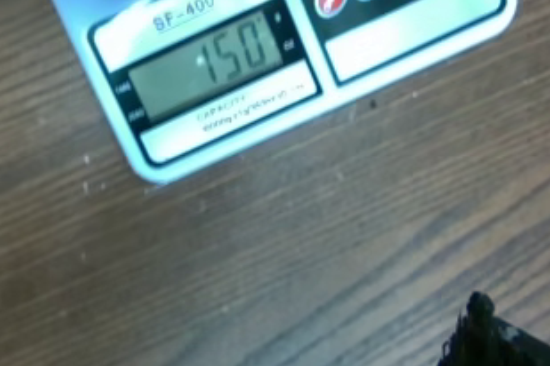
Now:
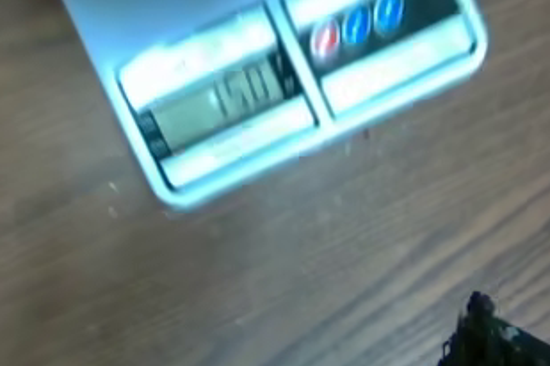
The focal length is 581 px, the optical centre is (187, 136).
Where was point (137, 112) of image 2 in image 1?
[113, 77]
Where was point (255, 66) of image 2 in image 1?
[250, 26]
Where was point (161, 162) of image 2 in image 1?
[140, 134]
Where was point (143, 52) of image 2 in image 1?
[122, 8]
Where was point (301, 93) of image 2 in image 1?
[303, 57]
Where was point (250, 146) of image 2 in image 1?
[242, 116]
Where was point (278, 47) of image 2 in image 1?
[278, 3]
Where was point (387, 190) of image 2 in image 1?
[394, 166]
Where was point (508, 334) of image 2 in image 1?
on the gripper
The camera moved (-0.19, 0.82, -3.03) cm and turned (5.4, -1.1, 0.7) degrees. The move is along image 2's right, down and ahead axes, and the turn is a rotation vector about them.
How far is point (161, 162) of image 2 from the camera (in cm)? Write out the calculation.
In image 1: (140, 134)
Lens distortion: small
Corrected for the turn = (140, 134) rotated by (-5.4, 1.1, -0.7) degrees = (151, 189)
Shift in y = 189 - 162 = 27 px
Pixels from centre = 189 - 136 = 53 px
Depth = (focal length · move down - pixels from centre · move ahead) / shift = (581 · 0.82 - 53 · (-3.03)) / 27 = (476.42 - (-160.59)) / 27 = 637.01 / 27 = 23.6 cm
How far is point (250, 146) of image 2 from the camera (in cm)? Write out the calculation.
In image 1: (242, 116)
Lens distortion: small
Corrected for the turn = (242, 116) rotated by (-5.4, 1.1, -0.7) degrees = (253, 170)
Shift in y = 170 - 146 = 24 px
Pixels from centre = 170 - 136 = 34 px
Depth = (focal length · move down - pixels from centre · move ahead) / shift = (581 · 0.82 - 34 · (-3.03)) / 24 = (476.42 - (-103.02)) / 24 = 579.44 / 24 = 24.1 cm
